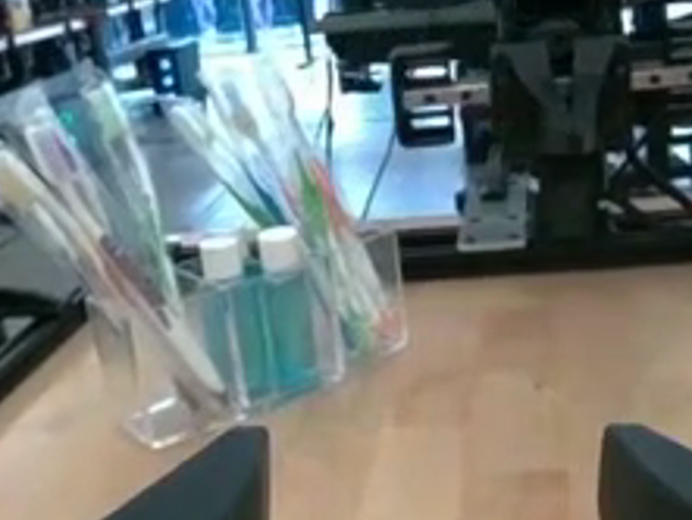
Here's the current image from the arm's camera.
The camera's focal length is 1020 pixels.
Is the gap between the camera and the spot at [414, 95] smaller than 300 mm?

no

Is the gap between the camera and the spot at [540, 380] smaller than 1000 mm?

yes

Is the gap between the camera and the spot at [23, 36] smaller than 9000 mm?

yes

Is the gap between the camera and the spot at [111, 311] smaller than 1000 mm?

yes

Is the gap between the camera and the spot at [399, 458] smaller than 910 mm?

yes

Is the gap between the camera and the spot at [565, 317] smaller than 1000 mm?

yes

